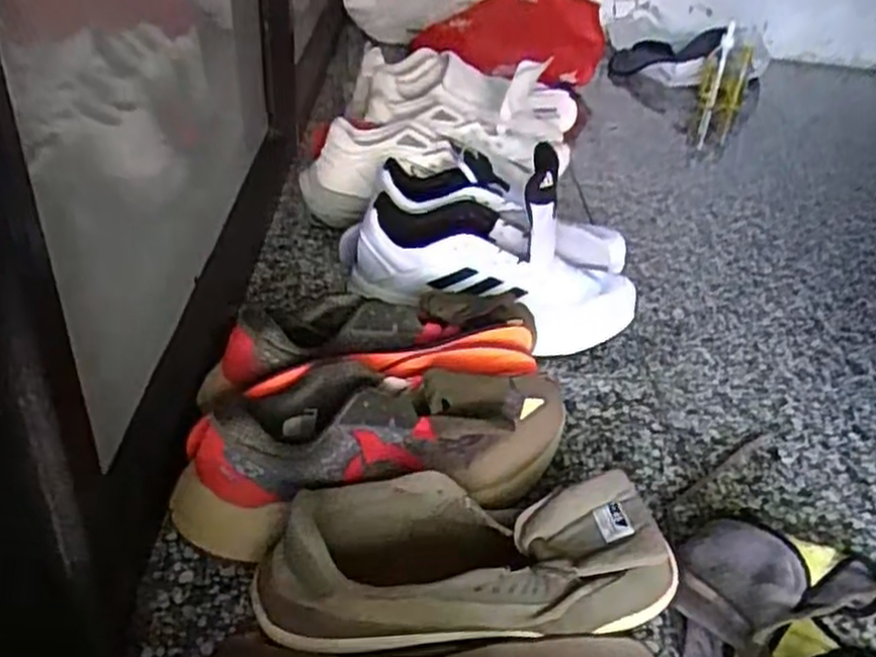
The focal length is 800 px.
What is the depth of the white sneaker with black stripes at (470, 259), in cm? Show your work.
Edges: (347, 281), (632, 283)
True size across the line of sight ≈ 29.0 cm
Size in the image = √((632 - 347)² + (283 - 281)²) = 285 px
Depth = focal length · true size / size in the image = 800 · 29.0 / 285 = 81.4 cm
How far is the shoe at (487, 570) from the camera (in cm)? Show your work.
Edges: (250, 594), (675, 559)
True size across the line of sight ≈ 28.2 cm
Size in the image = √((675 - 250)² + (594 - 559)²) = 426 px
Depth = focal length · true size / size in the image = 800 · 28.2 / 426 = 53.0 cm
